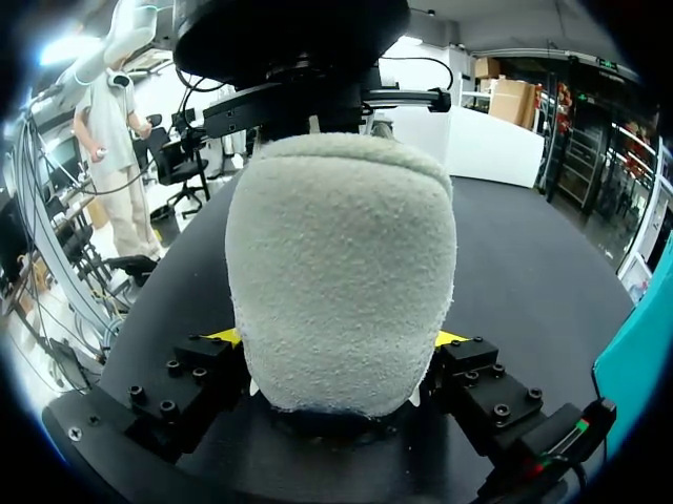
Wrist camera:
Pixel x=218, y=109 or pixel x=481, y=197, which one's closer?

pixel x=218, y=109

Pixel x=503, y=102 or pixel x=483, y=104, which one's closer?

pixel x=503, y=102

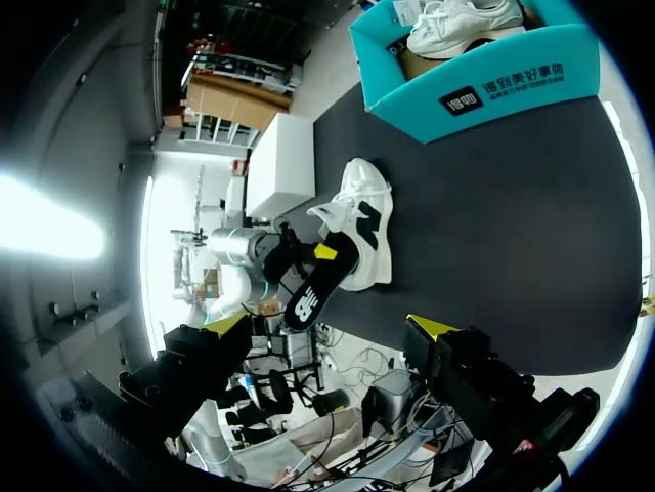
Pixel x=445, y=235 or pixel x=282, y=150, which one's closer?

pixel x=445, y=235

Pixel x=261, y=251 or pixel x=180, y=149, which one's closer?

pixel x=261, y=251

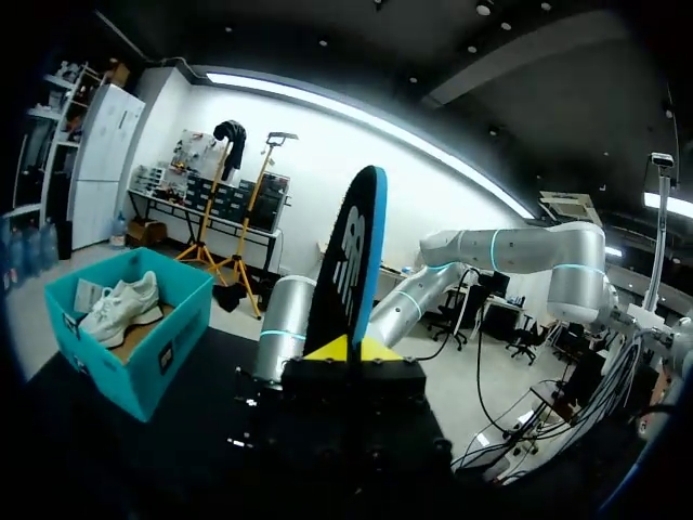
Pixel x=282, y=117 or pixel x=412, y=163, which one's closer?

pixel x=282, y=117

